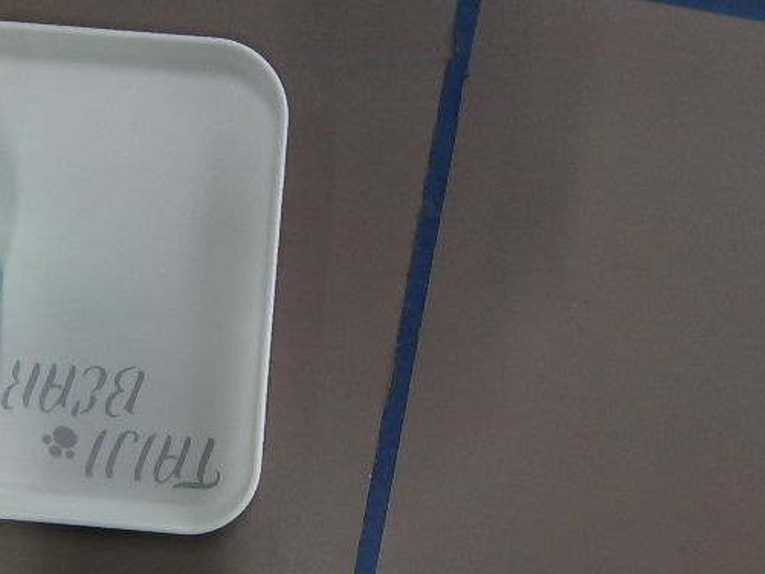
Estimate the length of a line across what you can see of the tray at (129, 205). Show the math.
Actual size: about 22.7 cm
Edges: (21, 520), (59, 27)
Apparent size = sqrt((59 - 21)^2 + (520 - 27)^2) = 494 px
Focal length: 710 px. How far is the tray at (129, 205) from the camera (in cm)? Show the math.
Depth = focal length * actual size / apparent size = 710 * 22.7 / 494 = 32.6 cm
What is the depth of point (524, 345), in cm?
33.1
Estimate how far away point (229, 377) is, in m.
0.331
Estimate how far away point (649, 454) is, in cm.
33.5
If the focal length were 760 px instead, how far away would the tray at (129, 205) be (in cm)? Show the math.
Depth = focal length * actual size / apparent size = 760 * 22.7 / 494 = 34.9 cm
